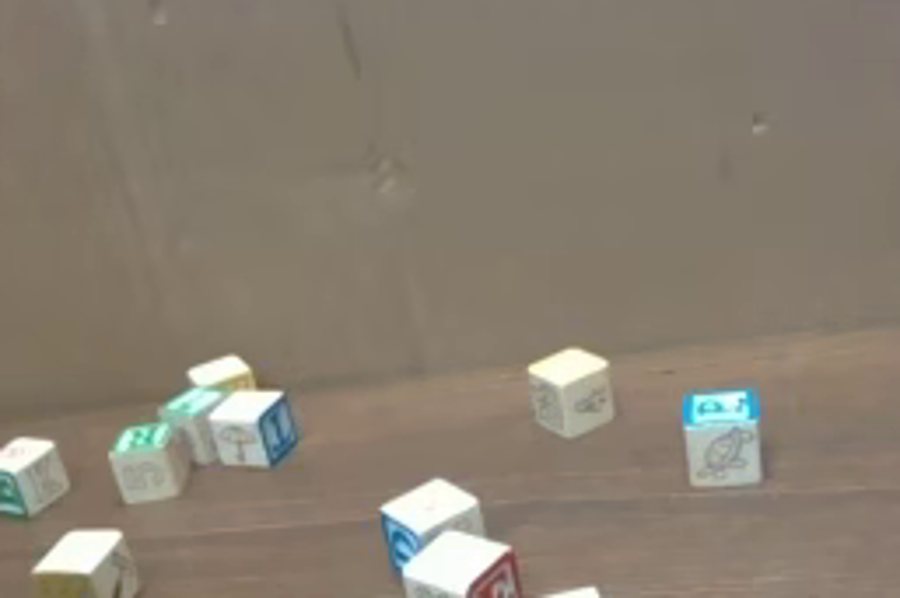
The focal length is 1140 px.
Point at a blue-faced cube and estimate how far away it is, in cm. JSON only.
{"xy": [716, 410], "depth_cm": 47.9}
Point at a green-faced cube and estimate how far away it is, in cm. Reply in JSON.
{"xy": [22, 470], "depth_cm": 58.2}
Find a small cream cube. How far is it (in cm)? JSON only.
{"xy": [569, 379], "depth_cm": 54.1}
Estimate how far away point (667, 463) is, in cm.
51.0
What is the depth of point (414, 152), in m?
0.602
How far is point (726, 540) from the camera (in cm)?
44.7
